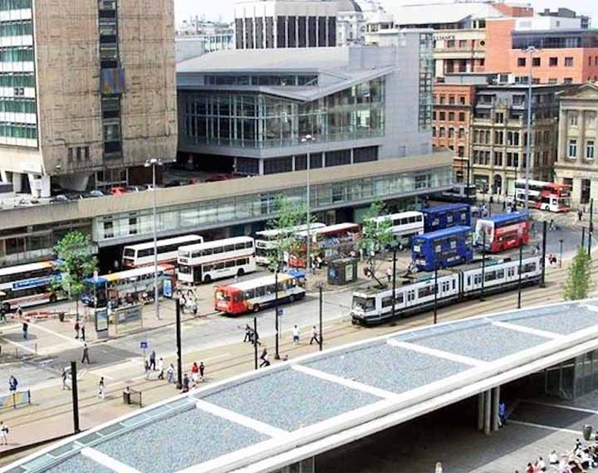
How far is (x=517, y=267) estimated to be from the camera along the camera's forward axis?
2982 inches

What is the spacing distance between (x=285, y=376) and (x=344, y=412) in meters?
4.99

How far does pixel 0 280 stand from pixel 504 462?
4171cm

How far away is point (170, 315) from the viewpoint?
70.2 m

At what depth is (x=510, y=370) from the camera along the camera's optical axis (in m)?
43.7

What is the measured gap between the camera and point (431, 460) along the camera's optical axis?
1636 inches

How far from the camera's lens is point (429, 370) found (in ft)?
142

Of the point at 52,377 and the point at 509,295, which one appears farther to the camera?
the point at 509,295

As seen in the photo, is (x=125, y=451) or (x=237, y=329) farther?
(x=237, y=329)

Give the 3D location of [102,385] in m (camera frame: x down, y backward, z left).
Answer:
(7.53, -53.41, 9.93)

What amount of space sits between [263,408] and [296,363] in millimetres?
5239

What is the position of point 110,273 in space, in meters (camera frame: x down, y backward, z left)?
(2.80, -79.94, 14.23)

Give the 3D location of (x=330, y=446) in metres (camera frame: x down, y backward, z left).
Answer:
(7.29, -36.56, -1.08)

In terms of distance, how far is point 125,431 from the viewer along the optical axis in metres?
37.5

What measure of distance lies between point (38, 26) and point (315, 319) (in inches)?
1223

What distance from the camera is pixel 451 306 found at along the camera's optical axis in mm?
71312

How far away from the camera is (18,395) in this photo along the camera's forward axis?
51906mm

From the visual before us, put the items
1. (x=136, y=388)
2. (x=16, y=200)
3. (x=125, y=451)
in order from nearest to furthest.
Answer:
(x=125, y=451) < (x=136, y=388) < (x=16, y=200)

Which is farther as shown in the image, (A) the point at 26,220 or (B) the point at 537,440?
(A) the point at 26,220

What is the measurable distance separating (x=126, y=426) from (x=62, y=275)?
35.8 m

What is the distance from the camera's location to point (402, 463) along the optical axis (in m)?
41.2

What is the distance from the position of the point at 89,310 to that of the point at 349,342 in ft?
63.4

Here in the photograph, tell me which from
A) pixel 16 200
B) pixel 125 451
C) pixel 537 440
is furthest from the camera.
pixel 16 200
